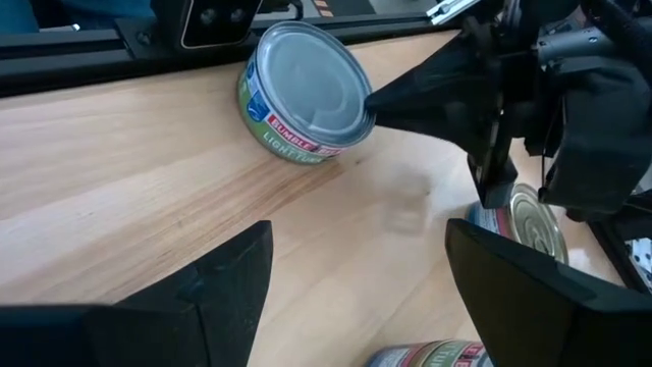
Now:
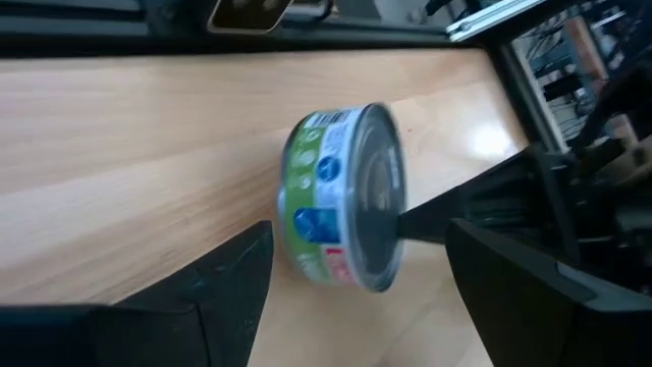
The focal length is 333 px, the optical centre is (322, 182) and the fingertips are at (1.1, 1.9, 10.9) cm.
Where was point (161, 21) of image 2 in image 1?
[139, 46]
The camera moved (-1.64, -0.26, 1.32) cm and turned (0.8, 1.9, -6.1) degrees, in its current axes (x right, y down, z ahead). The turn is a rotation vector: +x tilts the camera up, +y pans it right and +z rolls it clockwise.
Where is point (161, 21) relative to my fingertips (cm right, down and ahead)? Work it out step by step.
Same point in image 1: (139, 46)
Lens distortion: small
With the camera's turn undone = (139, 46) rotated by (-0.8, -1.9, 6.1) degrees = (141, 30)
Disparity in x = 141 − 161 = -20 px
Pixels from centre = 141 − 322 = -181 px
Depth = (focal length × move right − pixels from centre × move ahead) / disparity = (333 × (-1.64) − (-181) × 1.32) / (-20) = (-546.12 − (-238.92)) / (-20) = -307.2 / (-20) = 15.4 cm
Right of the camera = (x − centre x) × depth / focal length = (161 − 322) × 15.4 / 333 = -7.4 cm
Down from the camera = (y − centre y) × depth / focal length = (21 − 182) × 15.4 / 333 = -7.4 cm
Offset = (right, down, depth) − fingertips = (-7.4, -7.4, 15.4) − (1.1, 1.9, 10.9) = (-8.5, -9.3, 4.5) cm
Between the fingers? no
